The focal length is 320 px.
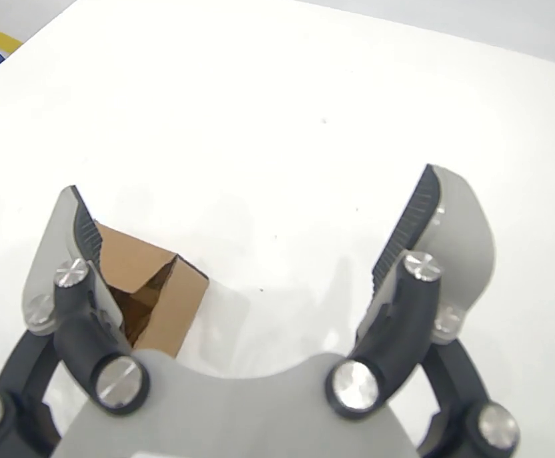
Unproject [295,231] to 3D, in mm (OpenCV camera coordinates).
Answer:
(18, 0, 300)

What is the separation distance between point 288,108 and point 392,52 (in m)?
0.144

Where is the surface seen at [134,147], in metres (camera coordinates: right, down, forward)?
(-0.159, -0.092, 0.343)

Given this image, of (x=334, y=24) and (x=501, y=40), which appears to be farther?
(x=501, y=40)

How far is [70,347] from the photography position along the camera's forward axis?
6.6 centimetres

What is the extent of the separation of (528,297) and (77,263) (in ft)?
1.020

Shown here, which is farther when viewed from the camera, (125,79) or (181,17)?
(181,17)

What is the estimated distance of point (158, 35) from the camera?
413 millimetres

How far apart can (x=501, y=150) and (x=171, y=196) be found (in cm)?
31.8

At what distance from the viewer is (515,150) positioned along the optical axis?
317 mm

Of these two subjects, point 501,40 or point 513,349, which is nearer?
point 513,349

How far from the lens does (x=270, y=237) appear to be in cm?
29.9

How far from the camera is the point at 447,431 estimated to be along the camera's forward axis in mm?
80

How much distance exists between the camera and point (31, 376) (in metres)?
0.073

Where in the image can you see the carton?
(157, 298)

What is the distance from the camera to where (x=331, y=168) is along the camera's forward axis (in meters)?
0.321

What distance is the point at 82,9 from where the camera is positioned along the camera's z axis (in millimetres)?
458

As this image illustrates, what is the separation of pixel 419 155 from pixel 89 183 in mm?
343
